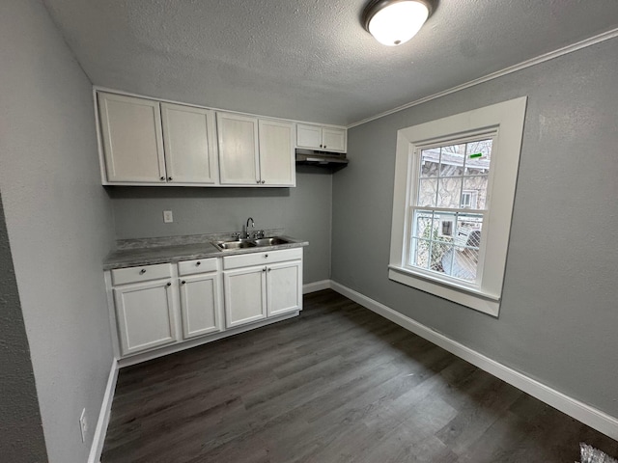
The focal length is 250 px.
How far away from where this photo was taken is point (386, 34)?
4.29 feet

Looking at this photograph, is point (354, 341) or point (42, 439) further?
point (354, 341)

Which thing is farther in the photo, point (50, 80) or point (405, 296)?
point (405, 296)

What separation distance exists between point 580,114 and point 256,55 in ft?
6.70

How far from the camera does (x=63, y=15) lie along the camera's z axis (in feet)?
4.13

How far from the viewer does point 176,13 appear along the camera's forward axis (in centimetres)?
126

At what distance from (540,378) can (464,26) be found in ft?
7.66

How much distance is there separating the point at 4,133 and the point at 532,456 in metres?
2.77

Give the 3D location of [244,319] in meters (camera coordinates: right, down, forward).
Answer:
(-0.67, 0.92, 2.60)

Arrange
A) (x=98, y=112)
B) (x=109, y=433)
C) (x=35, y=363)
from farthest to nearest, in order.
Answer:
(x=98, y=112) → (x=109, y=433) → (x=35, y=363)

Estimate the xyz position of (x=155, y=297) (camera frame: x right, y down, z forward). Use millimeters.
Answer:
(-1320, 571, 2164)

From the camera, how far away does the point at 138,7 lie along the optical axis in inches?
47.9

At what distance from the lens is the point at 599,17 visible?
1.28m

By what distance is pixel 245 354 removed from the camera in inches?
90.5

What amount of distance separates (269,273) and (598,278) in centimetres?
248

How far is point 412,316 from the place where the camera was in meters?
2.65

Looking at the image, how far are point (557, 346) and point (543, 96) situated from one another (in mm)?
1669

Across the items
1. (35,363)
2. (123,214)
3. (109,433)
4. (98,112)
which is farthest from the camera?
(123,214)

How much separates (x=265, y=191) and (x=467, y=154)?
86.5 inches

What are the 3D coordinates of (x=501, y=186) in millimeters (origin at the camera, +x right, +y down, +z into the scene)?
(1442, -336, 1878)

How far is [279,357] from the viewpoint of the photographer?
2.25m

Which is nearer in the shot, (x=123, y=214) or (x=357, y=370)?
(x=357, y=370)

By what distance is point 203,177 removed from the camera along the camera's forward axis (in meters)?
2.50
